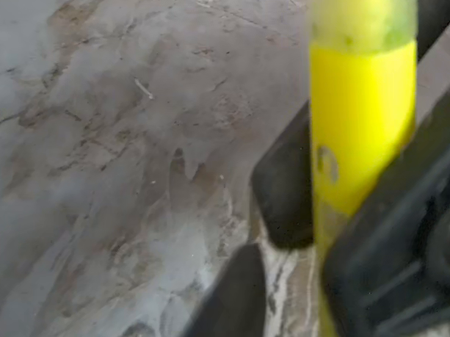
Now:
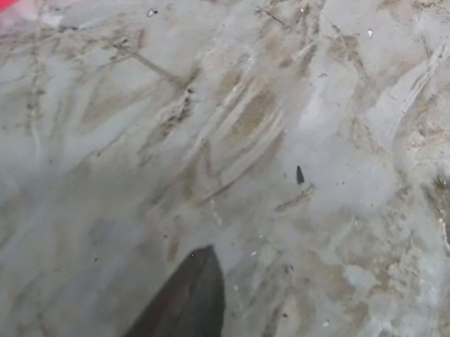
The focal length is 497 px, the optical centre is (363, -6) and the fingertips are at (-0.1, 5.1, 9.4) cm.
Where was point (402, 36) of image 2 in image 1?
[35, 215]
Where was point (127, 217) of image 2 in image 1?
out of view
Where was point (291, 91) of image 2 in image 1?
out of view
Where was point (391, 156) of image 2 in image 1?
out of view
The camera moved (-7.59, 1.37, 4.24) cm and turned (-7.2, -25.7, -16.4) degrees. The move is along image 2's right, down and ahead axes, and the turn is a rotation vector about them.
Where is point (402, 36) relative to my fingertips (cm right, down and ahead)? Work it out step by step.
Match in image 1: (35, 215)
Lens distortion: small
Corrected for the turn = (35, 215) rotated by (7.2, 25.7, 16.4) degrees = (270, 61)
Parallax in x = 270 - 402 = -132 px
Pixels from centre = 270 - 363 = -93 px
Depth = (focal length * move right - pixels from centre * move ahead) / parallax = (497 * (-7.59) - (-93) * 4.24) / (-132) = (-3772.23 - (-394.32)) / (-132) = -3377.91 / (-132) = 25.6 cm
Right of the camera ~ 2.0 cm
Down from the camera ~ 2.0 cm
From the fingertips = (right, down, depth) - fingertips = (2.0, 2.0, 25.6) - (-0.1, 5.1, 9.4) = (2.1, -3.1, 16.2) cm
If I closed now, would that point be between the fingertips? no
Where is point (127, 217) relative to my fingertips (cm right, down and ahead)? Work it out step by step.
Match in image 1: out of view, so can't triangulate
Depth by eye ~ 17.2 cm
Right of the camera ~ -8.2 cm
Down from the camera ~ 7.2 cm
From the fingertips = (right, down, depth) - fingertips = (-8.2, 7.2, 17.2) - (-0.1, 5.1, 9.4) = (-8.1, 2.1, 7.8) cm
If I closed now, would that point be between the fingertips? no
